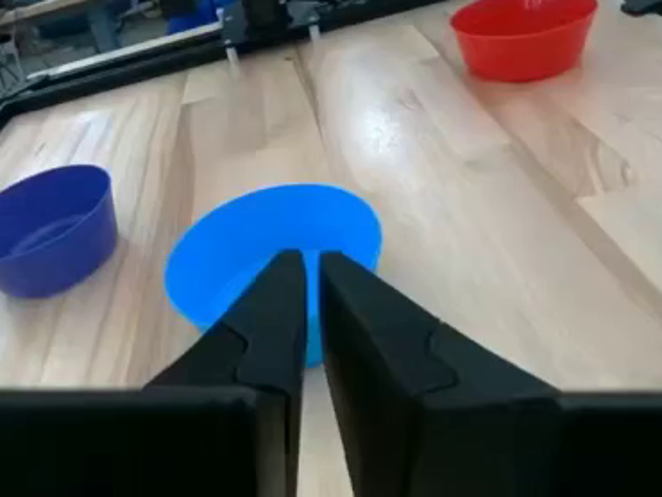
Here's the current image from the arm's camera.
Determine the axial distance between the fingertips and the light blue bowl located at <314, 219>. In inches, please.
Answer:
9.2 inches
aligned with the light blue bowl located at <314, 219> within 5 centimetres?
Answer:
no
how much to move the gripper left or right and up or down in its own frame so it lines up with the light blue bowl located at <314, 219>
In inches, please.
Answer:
right 0.9 inches, then down 3.5 inches
